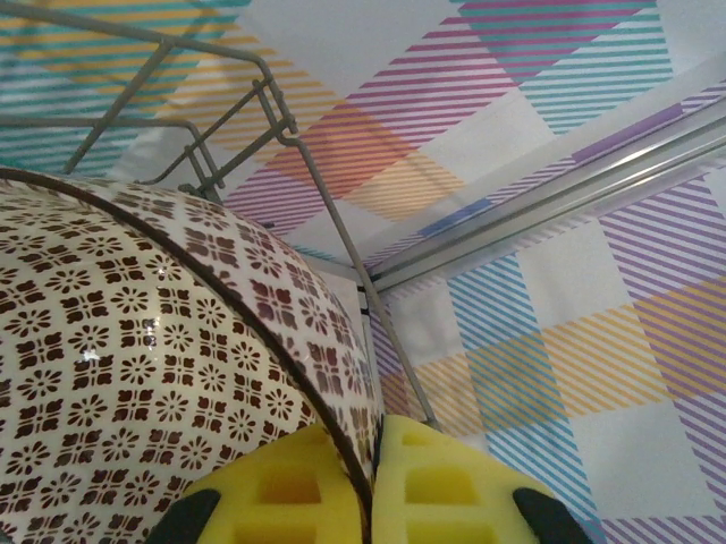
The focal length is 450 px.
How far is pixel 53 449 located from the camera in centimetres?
12.5

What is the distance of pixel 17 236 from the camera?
0.102 m

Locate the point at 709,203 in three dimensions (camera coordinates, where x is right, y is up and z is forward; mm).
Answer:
(304, 61, 382)

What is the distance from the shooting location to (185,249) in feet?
0.207

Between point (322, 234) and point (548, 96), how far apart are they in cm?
24.3

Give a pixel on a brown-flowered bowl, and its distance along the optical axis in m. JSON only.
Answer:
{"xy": [136, 374], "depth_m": 0.135}

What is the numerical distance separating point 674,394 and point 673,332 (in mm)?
53

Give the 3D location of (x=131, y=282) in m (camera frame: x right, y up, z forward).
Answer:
(-0.064, -0.003, 0.125)

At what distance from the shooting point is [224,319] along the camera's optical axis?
0.130 metres

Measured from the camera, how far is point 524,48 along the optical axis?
28.2 centimetres

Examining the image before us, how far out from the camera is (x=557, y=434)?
1.396 feet

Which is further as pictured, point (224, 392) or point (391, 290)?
point (391, 290)

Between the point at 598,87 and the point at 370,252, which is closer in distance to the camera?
the point at 598,87

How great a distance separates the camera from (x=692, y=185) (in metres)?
0.392

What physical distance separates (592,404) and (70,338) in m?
0.427

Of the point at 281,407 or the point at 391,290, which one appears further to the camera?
the point at 391,290

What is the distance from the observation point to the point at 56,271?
113 mm

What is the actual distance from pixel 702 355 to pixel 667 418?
0.199ft
